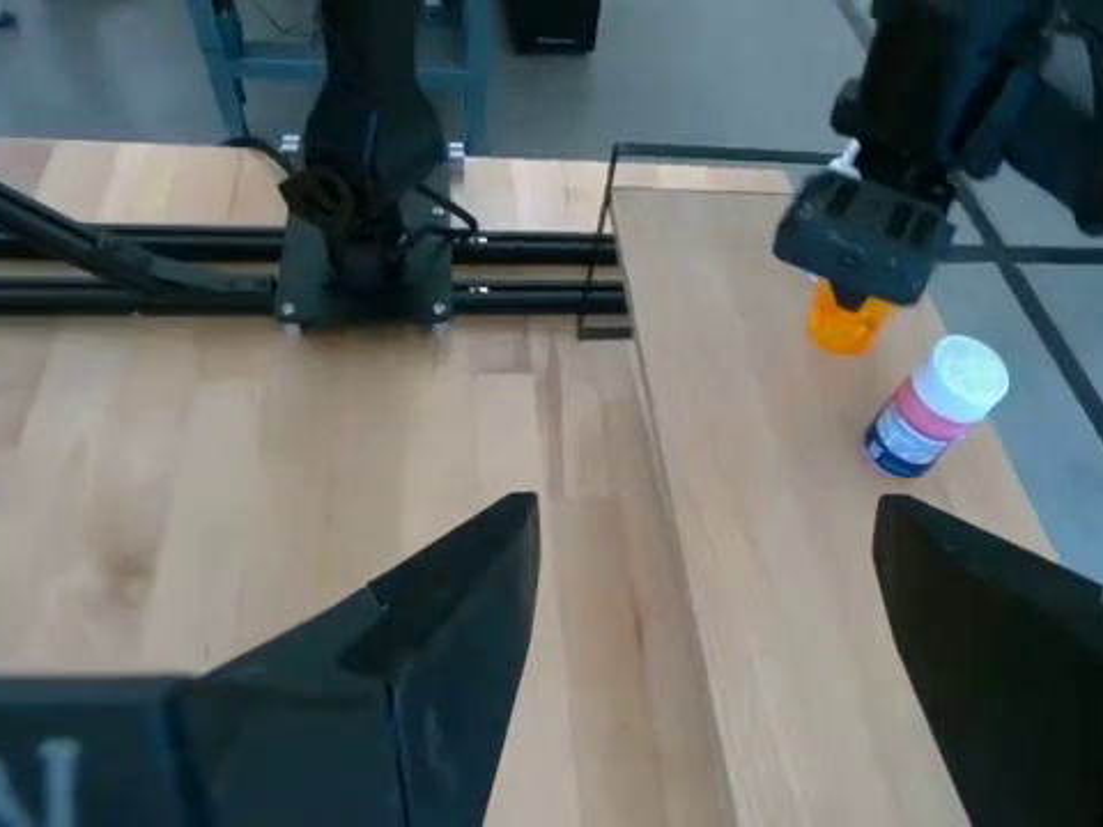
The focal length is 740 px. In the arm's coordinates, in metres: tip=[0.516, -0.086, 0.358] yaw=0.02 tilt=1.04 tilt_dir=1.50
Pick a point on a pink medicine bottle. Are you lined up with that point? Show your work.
Pink medicine bottle: pixel (938, 410)
Spot straight below the gripper: below the picture
Gap right in the picture ≈ 0.157 m
Gap up in the picture ≈ 0.160 m
Picture right, in the arm's axes = (cos(yaw), sin(yaw)) = (cos(0.02), sin(0.02)) = (1.000, 0.020)
Picture up, in the arm's axes = (-sin(yaw), cos(yaw)) = (-0.020, 1.000)
Move = gap right * picture right + gap up * picture up = 0.157 * (1.000, 0.020) + 0.160 * (-0.020, 1.000) = (0.154, 0.163) m
Target = tip + move = (0.516, -0.086) + (0.154, 0.163) = (0.670, 0.077) m
Length of the move = sqrt(0.154^2 + 0.163^2) = 0.224 m
Lined up (within 0.02 m)? 0.224 >= 0.02, so no
